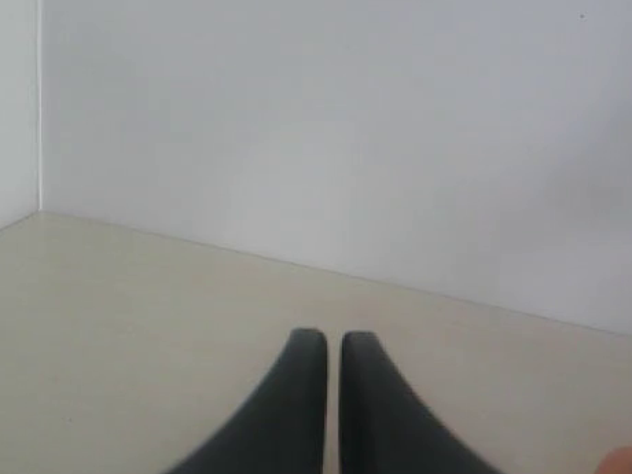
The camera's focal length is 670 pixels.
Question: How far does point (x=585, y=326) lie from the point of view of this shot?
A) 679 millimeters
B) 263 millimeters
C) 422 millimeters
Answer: A

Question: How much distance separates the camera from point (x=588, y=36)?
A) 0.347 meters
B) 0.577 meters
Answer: B

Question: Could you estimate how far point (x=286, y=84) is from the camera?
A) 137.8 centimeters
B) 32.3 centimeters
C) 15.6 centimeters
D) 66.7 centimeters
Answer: D

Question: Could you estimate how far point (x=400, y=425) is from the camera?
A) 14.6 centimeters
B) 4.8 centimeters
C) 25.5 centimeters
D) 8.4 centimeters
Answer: D

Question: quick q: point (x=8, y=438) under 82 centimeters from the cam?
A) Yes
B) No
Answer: A

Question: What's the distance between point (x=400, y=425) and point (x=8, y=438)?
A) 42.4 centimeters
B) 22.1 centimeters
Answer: A

